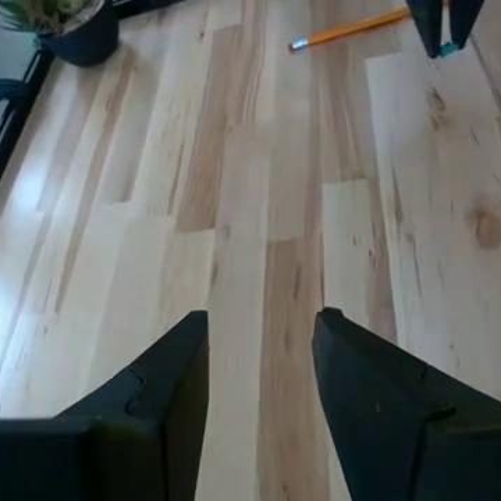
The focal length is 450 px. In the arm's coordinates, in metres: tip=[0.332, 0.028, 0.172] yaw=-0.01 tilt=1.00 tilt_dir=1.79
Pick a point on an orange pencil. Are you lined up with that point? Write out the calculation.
Orange pencil: pixel (351, 28)
Going straight down, the gripper lands at: (356, 466)
Gap right in the image ≈ 0.060 m
Gap up in the image ≈ 0.398 m
Image right, in the arm's axes = (cos(yaw), sin(yaw)) = (cos(-0.01), sin(-0.01)) = (1.000, -0.010)
Image up, in the arm's axes = (-sin(yaw), cos(yaw)) = (0.010, 1.000)
Move = gap right * image right + gap up * image up = 0.060 * (1.000, -0.010) + 0.398 * (0.010, 1.000) = (0.064, 0.397) m
Goal = tip + move = (0.332, 0.028) + (0.064, 0.397) = (0.396, 0.425) m
Length of the move = sqrt(0.064^2 + 0.397^2) = 0.402 m
Lined up (within 0.02 m)? 0.402 >= 0.02, so no
